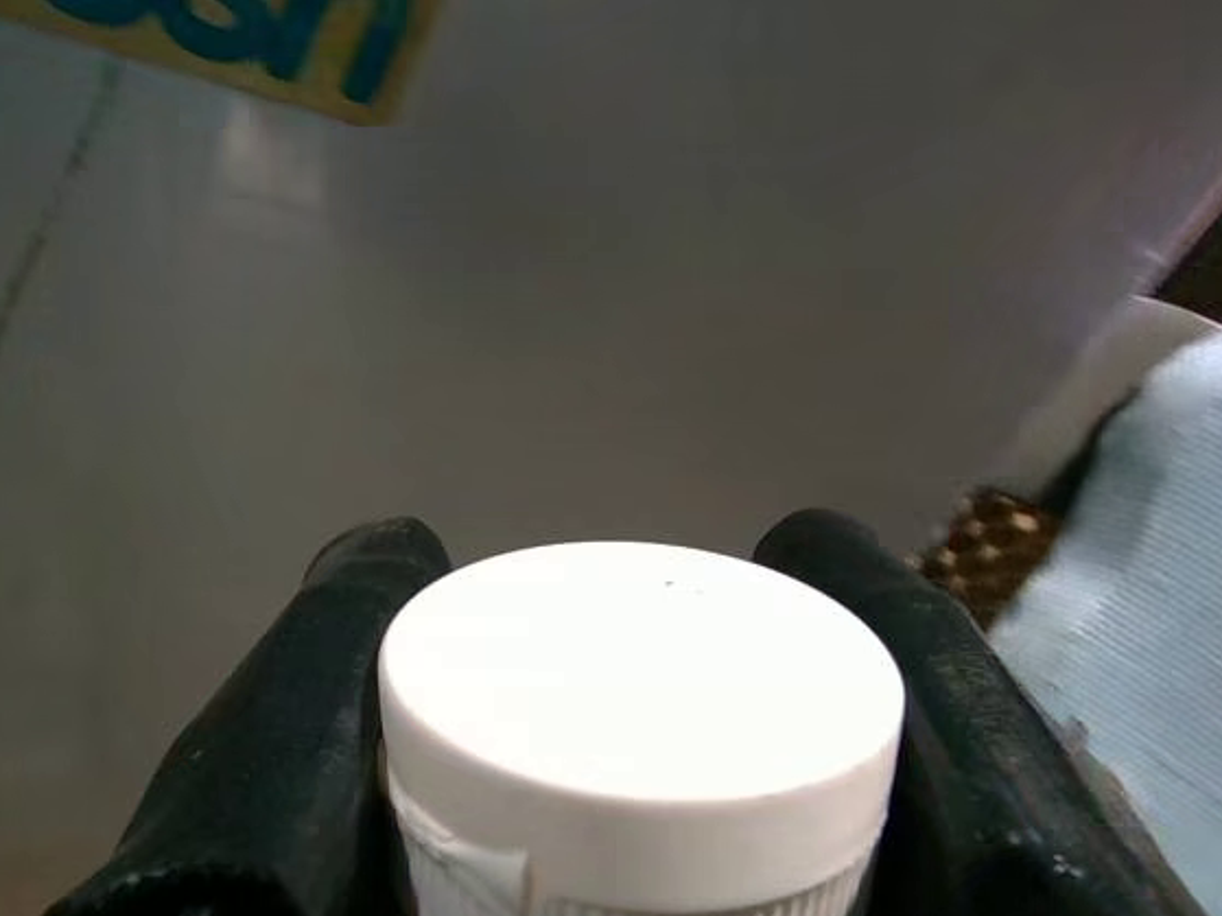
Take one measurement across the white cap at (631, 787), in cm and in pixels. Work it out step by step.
True size ≈ 3.3 cm
Edge pixels: (390, 787), (888, 787)
Apparent size = 888 - 390 = 498 px
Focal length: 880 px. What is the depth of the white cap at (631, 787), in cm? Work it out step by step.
Distance = focal length · true size / apparent size = 880 · 3.3 / 498 = 5.8 cm
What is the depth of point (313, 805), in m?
0.054
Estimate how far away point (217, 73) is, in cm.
15.8
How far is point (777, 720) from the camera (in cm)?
5.7
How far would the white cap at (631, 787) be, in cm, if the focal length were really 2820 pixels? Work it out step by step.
Distance = focal length · true size / apparent size = 2820 · 3.3 / 498 = 18.7 cm
